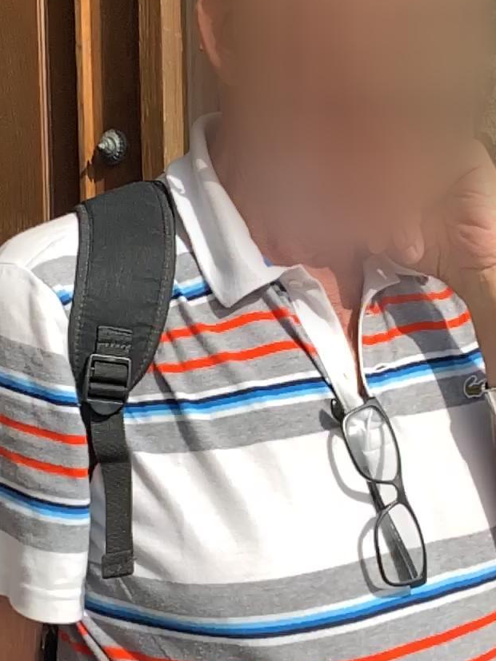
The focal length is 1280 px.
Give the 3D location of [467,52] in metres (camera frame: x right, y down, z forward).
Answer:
(0.32, -0.40, 1.85)

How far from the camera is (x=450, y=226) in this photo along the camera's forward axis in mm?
864

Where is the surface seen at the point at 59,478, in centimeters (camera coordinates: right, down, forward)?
(-13, 10, 86)

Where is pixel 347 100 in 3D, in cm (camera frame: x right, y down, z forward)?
(7, -15, 86)

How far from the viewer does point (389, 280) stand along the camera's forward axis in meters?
0.93

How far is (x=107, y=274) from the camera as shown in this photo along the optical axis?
88 centimetres

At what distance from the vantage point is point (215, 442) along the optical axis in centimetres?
91

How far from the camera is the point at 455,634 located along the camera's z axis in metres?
0.91

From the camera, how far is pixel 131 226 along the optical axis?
900mm

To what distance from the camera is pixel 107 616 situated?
89 cm

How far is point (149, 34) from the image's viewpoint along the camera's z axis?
2.11m

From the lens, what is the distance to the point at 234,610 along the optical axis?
840 millimetres
